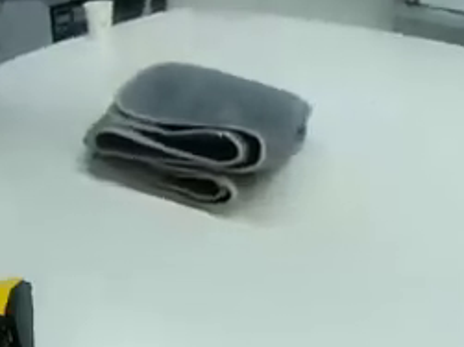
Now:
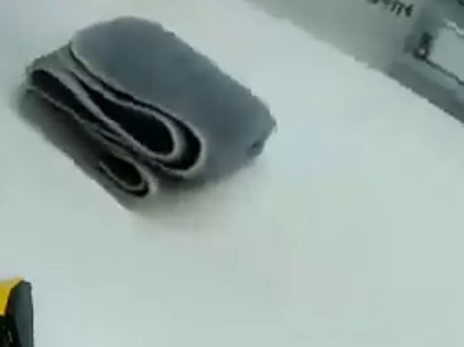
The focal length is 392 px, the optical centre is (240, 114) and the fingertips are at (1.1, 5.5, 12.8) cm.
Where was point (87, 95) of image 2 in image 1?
[148, 137]
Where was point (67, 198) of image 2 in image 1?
[159, 228]
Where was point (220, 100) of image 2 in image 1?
[258, 102]
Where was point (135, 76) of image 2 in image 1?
[180, 108]
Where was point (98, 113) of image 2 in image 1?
[164, 148]
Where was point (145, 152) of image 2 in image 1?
[215, 164]
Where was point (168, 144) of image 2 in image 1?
[233, 150]
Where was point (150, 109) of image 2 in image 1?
[205, 129]
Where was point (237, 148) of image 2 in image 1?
[287, 136]
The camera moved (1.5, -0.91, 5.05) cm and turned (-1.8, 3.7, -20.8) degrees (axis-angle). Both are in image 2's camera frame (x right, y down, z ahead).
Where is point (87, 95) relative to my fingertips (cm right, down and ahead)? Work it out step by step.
In image 1: (148, 137)
Lens distortion: too large to triangulate
Estimated depth ≈ 28.9 cm
Right of the camera ≈ -12.0 cm
Down from the camera ≈ -1.5 cm
From the fingertips = (right, down, depth) - fingertips = (-12.0, -1.5, 28.9) - (1.1, 5.5, 12.8) = (-13.1, -7.0, 16.1) cm
Between the fingers? no
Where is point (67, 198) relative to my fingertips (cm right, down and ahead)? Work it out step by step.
In image 1: (159, 228)
Lens distortion: too large to triangulate
Estimated depth ≈ 25.3 cm
Right of the camera ≈ -12.3 cm
Down from the camera ≈ 6.0 cm
From the fingertips = (right, down, depth) - fingertips = (-12.3, 6.0, 25.3) - (1.1, 5.5, 12.8) = (-13.4, 0.5, 12.5) cm
Between the fingers? no
